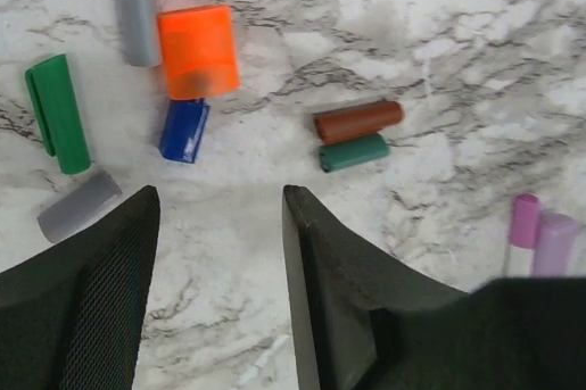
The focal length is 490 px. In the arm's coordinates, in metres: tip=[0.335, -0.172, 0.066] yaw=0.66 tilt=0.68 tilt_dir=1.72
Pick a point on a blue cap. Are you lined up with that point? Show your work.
Blue cap: pixel (188, 111)
Spot straight below the gripper: (182, 153)
Offset right in the picture: about 0.002 m
Offset up in the picture: about 0.016 m
Picture right, in the arm's axes = (cos(yaw), sin(yaw)) = (cos(0.66), sin(0.66)) = (0.790, 0.613)
Picture up, in the arm's axes = (-sin(yaw), cos(yaw)) = (-0.613, 0.790)
Move = offset right * picture right + offset up * picture up = 0.002 * (0.790, 0.613) + 0.016 * (-0.613, 0.790) = (-0.008, 0.014) m
Target = tip + move = (0.335, -0.172) + (-0.008, 0.014) = (0.327, -0.158) m
Distance to move = sqrt((-0.008)^2 + 0.014^2) = 0.016 m
Lined up (within 0.02 m)? 0.016 < 0.02, so yes
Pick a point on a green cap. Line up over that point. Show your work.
Green cap: pixel (47, 76)
Spot straight below the gripper: (182, 153)
Offset right in the picture: about -0.045 m
Offset up in the picture: about 0.032 m
Picture right, in the arm's axes = (cos(yaw), sin(yaw)) = (cos(0.66), sin(0.66)) = (0.790, 0.613)
Picture up, in the arm's axes = (-sin(yaw), cos(yaw)) = (-0.613, 0.790)
Move = offset right * picture right + offset up * picture up = -0.045 * (0.790, 0.613) + 0.032 * (-0.613, 0.790) = (-0.055, -0.002) m
Target = tip + move = (0.335, -0.172) + (-0.055, -0.002) = (0.280, -0.174) m
Distance to move = sqrt((-0.055)^2 + (-0.002)^2) = 0.055 m
Lined up before the move (within 0.02 m)? 0.055 >= 0.02, so no
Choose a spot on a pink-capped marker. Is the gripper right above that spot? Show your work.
Pink-capped marker: pixel (522, 239)
Spot straight below the gripper: (182, 153)
Offset right in the picture: about 0.201 m
Offset up in the picture: about -0.079 m
Picture right, in the arm's axes = (cos(yaw), sin(yaw)) = (cos(0.66), sin(0.66)) = (0.790, 0.613)
Picture up, in the arm's axes = (-sin(yaw), cos(yaw)) = (-0.613, 0.790)
Move = offset right * picture right + offset up * picture up = 0.201 * (0.790, 0.613) + (-0.079) * (-0.613, 0.790) = (0.207, 0.061) m
Target = tip + move = (0.335, -0.172) + (0.207, 0.061) = (0.542, -0.111) m
Distance to move = sqrt(0.207^2 + 0.061^2) = 0.216 m
Lined up (within 0.02 m)? 0.216 >= 0.02, so no
